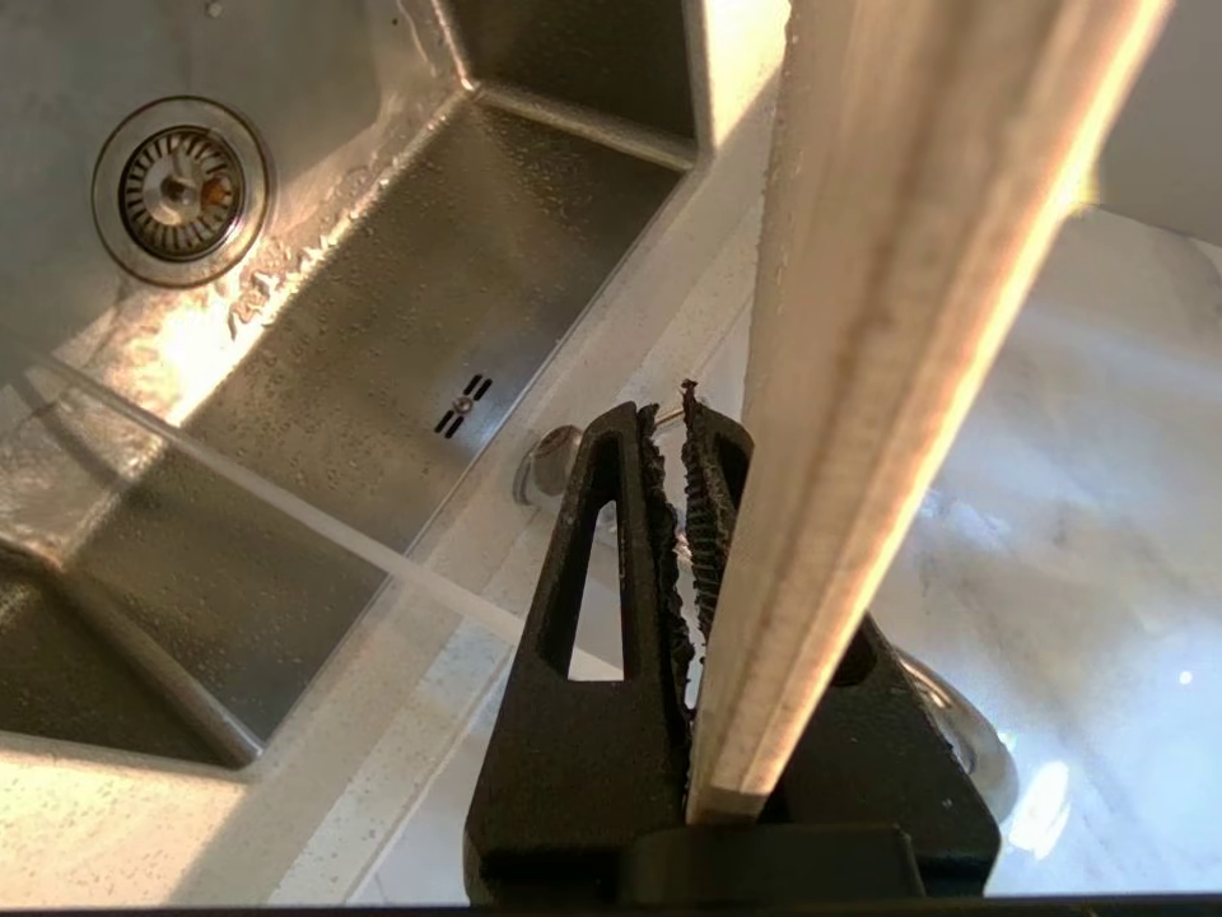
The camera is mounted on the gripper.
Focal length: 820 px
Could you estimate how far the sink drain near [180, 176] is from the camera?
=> 50.0 centimeters
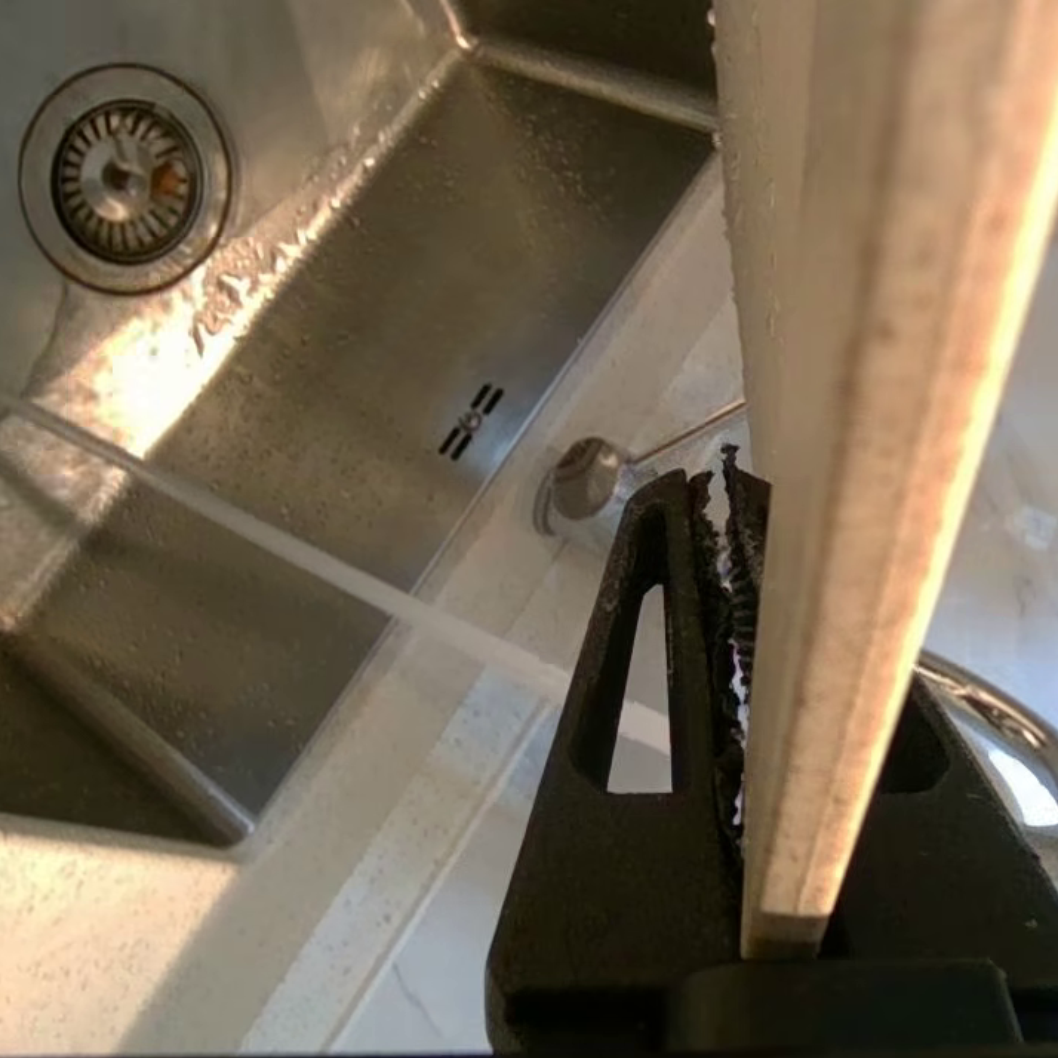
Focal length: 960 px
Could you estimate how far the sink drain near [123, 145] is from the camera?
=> 48.9 centimeters
